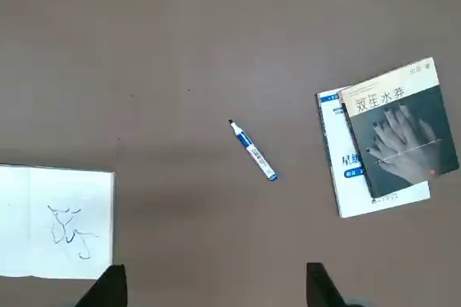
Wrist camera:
Q: Is the robot's tool lined up with the marker, allowing 3 cm of error?
A: No.
Q: Still short of the marker after the jaws advance 20 cm straight ahead?
A: Yes.
